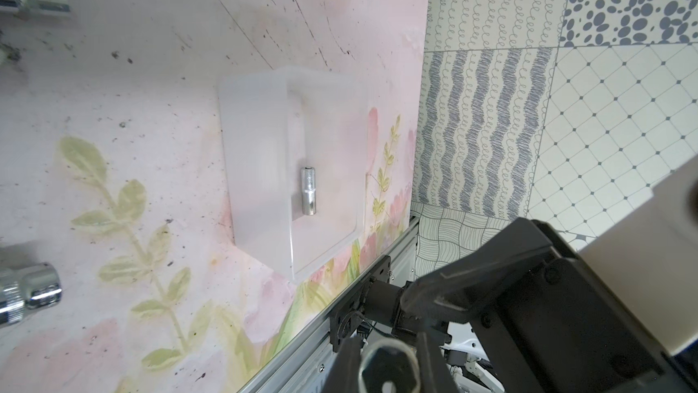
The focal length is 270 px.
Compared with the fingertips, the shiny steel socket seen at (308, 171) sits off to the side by 8.2 centimetres left.
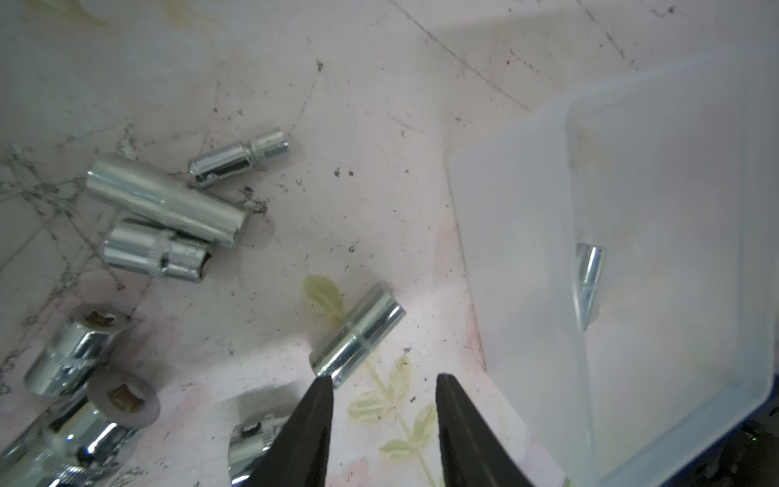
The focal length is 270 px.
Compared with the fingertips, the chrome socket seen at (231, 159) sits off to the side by 5.9 centimetres left.
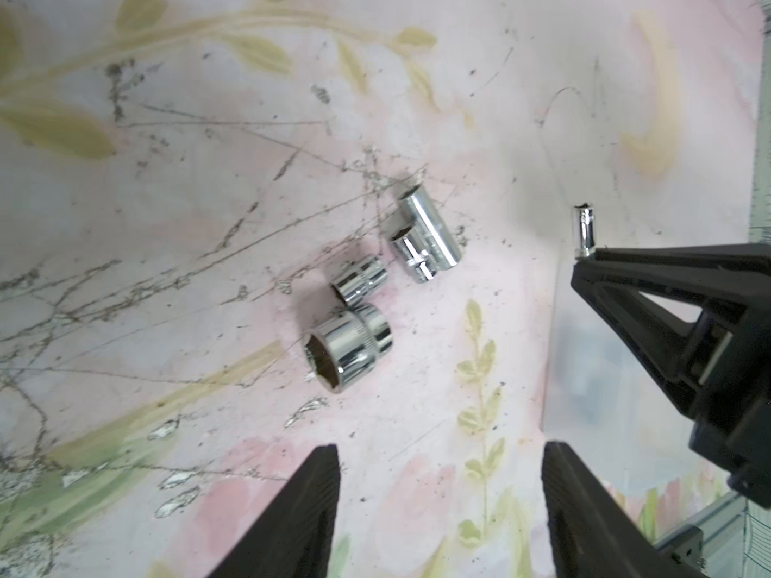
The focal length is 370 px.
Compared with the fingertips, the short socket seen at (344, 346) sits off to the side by 4.2 centimetres left.
